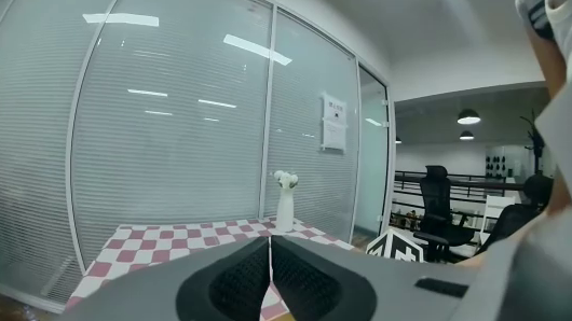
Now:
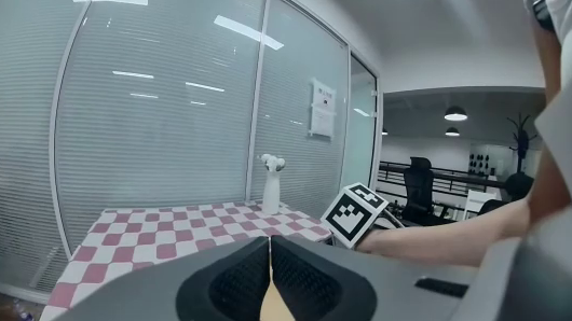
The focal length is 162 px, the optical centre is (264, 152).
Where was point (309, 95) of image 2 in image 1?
[319, 109]
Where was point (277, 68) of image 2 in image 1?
[287, 83]
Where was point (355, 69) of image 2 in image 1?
[364, 80]
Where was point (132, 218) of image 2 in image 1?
[146, 234]
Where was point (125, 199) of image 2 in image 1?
[140, 216]
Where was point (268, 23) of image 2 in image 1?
[275, 39]
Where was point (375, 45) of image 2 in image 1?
[382, 54]
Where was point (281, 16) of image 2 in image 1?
[288, 32]
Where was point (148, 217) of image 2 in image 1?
[162, 234]
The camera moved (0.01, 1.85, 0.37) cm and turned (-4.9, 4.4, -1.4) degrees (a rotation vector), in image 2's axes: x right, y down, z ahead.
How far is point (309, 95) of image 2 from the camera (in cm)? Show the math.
Match in image 1: (319, 109)
Lens distortion: small
With the camera's turn undone = (319, 109) rotated by (4.9, -4.4, 1.4) degrees = (308, 96)
Disparity in x = 308 − 309 = -1 px, too small to triangulate
Estimated depth ≈ 126.9 cm
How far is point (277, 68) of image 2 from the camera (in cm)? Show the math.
Match in image 1: (287, 83)
Lens distortion: too large to triangulate
Estimated depth ≈ 108.5 cm
